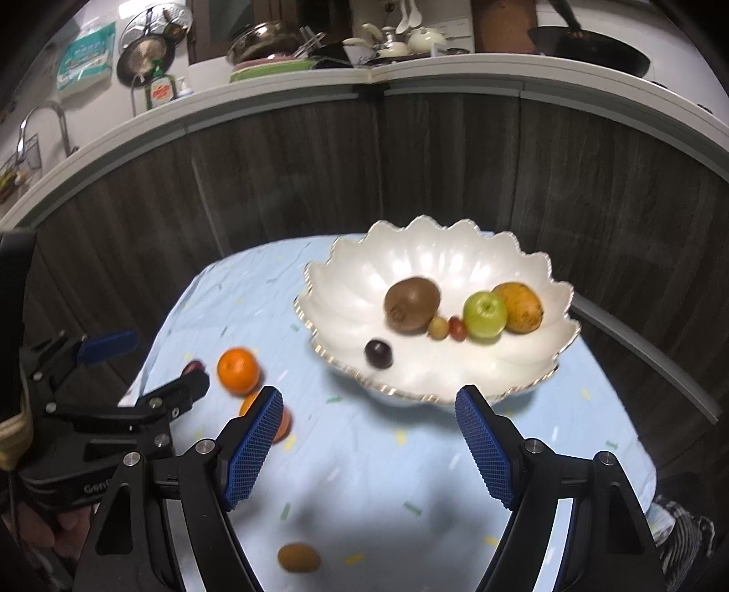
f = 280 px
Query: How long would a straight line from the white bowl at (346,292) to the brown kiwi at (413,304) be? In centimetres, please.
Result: 9.6 cm
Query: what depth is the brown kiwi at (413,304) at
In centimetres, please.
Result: 27.3 cm
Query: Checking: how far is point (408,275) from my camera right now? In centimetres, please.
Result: 37.8 cm
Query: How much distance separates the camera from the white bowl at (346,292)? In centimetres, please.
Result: 33.8 cm
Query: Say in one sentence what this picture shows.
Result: A gripper with blue-padded fingers faces a table in a kitchen, where a scalloped white bowl holds several fruits and more fruit lies on a pale blue tablecloth.
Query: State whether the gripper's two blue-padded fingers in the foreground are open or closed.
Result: Open, with nothing between them
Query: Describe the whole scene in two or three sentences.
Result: A table with a light blue cloth stands in a kitchen, with a scalloped white bowl of mixed fruit on it and a few more fruits lying on the cloth. Behind it, a curved-looking counter with dark wood-grain cabinets holds pans and other kitchenware. Black gripper parts with blue pads reach in from the bottom and left of the view.
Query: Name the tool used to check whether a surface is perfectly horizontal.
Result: A spirit level
